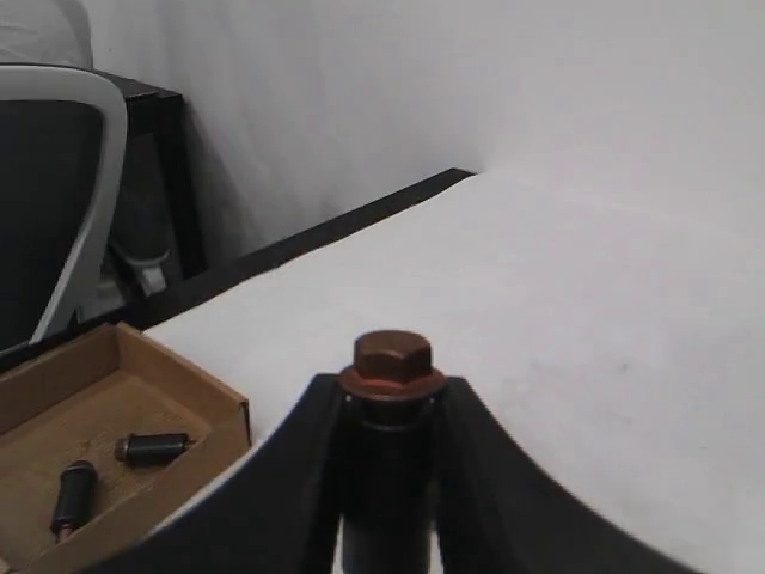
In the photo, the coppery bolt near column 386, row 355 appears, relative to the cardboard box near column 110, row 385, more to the right.
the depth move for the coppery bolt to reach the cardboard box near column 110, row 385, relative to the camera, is farther
